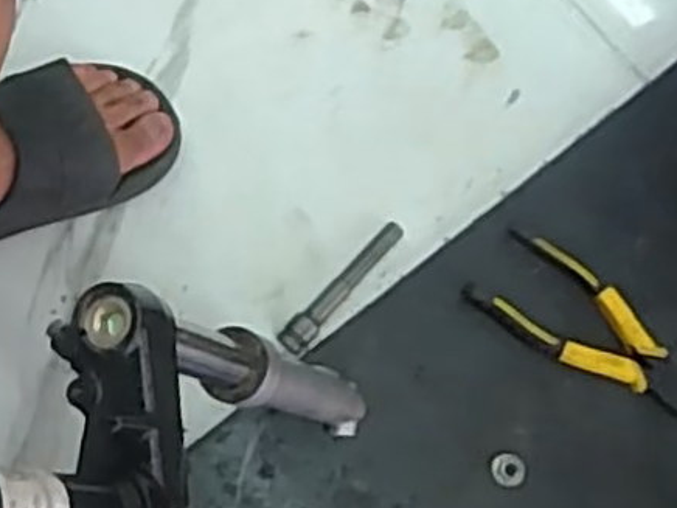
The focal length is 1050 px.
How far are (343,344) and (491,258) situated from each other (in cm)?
13.2

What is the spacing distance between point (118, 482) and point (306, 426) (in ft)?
1.33

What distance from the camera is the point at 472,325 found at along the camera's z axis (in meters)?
0.84

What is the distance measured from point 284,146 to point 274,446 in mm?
240

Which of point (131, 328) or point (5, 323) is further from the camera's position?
point (5, 323)

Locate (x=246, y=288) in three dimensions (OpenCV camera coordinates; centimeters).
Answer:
(-7.6, 2.7, 84.2)

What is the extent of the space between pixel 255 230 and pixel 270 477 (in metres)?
0.20

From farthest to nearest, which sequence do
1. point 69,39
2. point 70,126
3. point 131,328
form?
point 69,39 > point 70,126 > point 131,328

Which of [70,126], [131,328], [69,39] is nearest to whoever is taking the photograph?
[131,328]

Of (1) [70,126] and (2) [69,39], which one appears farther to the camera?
(2) [69,39]

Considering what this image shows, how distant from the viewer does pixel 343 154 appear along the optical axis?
86.6cm

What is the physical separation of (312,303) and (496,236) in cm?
15.2

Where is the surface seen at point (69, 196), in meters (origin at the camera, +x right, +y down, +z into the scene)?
(-0.204, -0.043, 0.771)

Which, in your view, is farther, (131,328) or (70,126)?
(70,126)

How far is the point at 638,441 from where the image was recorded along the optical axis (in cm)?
84.9

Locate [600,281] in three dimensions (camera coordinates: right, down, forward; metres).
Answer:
(0.191, 0.020, 0.854)

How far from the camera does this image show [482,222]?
2.830ft

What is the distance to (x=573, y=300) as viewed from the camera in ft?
2.78

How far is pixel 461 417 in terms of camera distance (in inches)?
32.55

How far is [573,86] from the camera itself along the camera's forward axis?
90.1 cm

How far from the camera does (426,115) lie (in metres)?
0.88

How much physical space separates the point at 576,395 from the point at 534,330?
58mm

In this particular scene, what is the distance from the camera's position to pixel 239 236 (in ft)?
2.79
